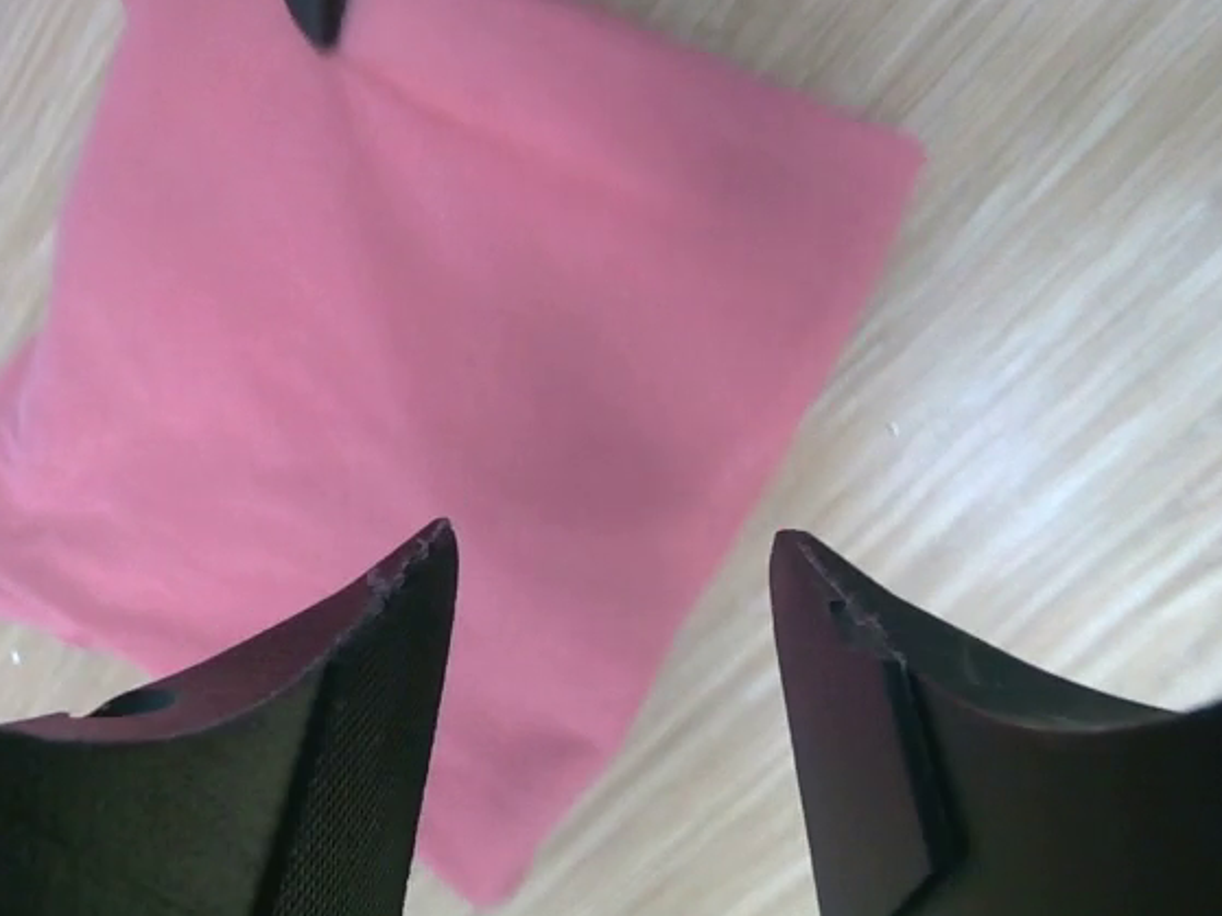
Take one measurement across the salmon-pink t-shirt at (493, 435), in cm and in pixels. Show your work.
Real size: about 22.9 cm
Edges: (56, 247), (733, 538)
Apparent size = sqrt((733 - 56)^2 + (538 - 247)^2) = 737 px
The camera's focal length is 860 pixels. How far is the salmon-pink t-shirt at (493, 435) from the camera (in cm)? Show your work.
Distance from the camera = focal length * real size / apparent size = 860 * 22.9 / 737 = 26.7 cm
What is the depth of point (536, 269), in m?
0.24
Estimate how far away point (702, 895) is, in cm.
27.5
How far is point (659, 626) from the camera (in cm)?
25.8
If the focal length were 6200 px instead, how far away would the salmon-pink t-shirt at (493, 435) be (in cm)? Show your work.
Distance from the camera = focal length * real size / apparent size = 6200 * 22.9 / 737 = 192.6 cm
